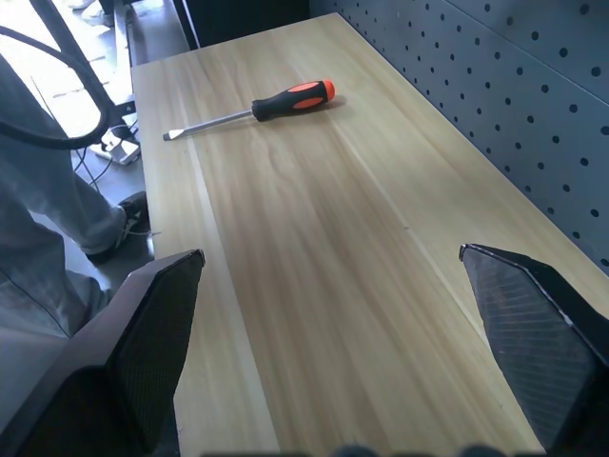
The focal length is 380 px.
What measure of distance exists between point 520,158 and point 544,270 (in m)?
0.252

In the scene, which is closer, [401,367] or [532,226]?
[401,367]

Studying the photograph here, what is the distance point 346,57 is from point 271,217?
251 millimetres

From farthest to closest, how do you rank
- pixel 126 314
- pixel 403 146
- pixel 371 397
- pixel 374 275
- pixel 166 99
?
pixel 166 99 → pixel 403 146 → pixel 374 275 → pixel 371 397 → pixel 126 314

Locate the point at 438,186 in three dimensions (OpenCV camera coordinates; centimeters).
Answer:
(11.5, -3.5, 31.0)

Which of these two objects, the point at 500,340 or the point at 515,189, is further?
the point at 515,189

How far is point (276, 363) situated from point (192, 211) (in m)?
0.153

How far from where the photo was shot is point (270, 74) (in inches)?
17.65

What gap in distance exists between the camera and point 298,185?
0.329 metres

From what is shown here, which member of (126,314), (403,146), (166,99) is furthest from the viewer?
(166,99)

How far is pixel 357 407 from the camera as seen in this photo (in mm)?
217

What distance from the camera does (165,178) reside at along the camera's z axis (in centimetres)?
35.6

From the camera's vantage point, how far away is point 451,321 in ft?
0.784

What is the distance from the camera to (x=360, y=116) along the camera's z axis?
37.7cm

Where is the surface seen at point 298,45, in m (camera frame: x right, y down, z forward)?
(-0.001, -0.236, 0.482)

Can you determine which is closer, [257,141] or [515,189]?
[515,189]

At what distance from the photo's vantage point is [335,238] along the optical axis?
0.953 ft

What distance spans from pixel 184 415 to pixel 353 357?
0.108 metres

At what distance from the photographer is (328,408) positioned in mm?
217

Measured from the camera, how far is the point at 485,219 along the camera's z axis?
0.287 m

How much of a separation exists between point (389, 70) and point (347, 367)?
1.086 ft

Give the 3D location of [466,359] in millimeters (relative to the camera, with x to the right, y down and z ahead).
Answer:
(100, 78, 223)

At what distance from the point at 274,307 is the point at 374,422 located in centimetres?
9.4
